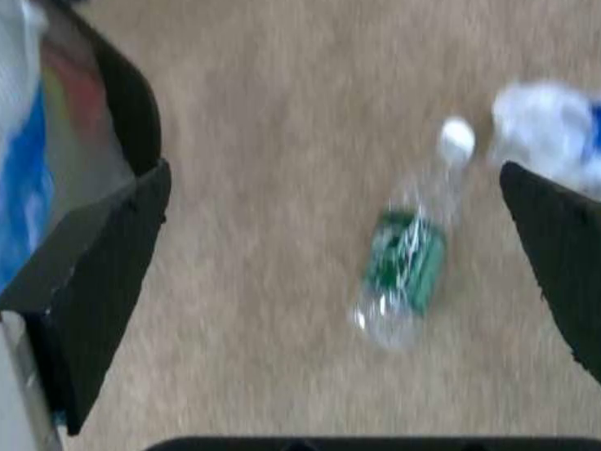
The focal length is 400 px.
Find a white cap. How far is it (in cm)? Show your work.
Position in the image: (458, 138)
Endpoints: (439, 136), (474, 143)
Size in the image = √((474 − 439)² + (143 − 136)²) = 36 px
True size ≈ 3.4 cm
Distance = focal length × true size ÷ size in the image = 400 × 3.4 ÷ 36 = 37.8 cm
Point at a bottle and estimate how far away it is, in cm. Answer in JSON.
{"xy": [407, 262], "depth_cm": 32.4}
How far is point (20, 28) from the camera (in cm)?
23.6
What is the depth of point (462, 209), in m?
0.374
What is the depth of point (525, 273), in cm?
33.5
